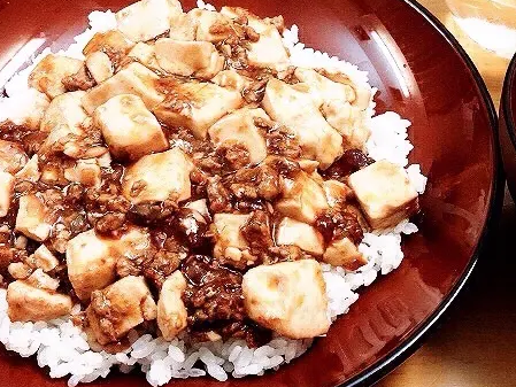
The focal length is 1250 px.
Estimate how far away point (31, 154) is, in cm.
43.8
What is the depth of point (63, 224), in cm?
40.7
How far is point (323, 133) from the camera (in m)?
0.436
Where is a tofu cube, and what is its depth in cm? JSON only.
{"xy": [287, 299], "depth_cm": 38.9}
